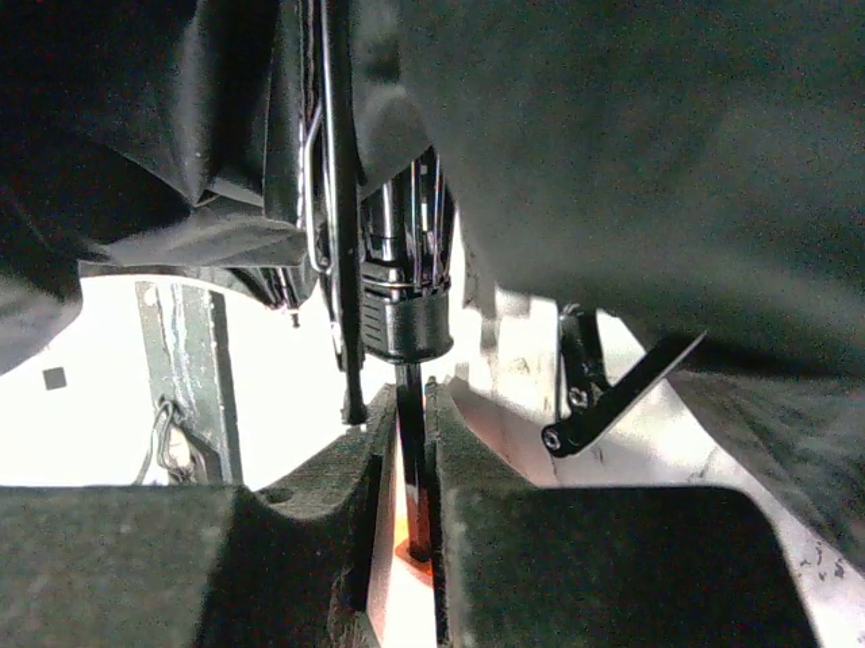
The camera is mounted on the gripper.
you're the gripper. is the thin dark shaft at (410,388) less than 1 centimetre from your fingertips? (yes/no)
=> no
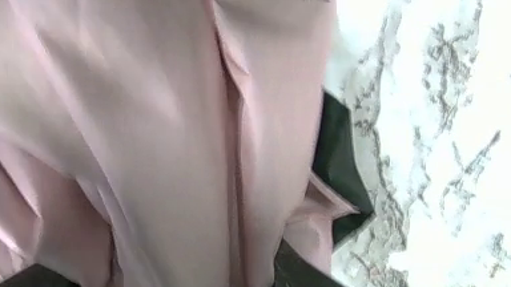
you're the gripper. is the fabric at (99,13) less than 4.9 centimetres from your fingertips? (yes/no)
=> no
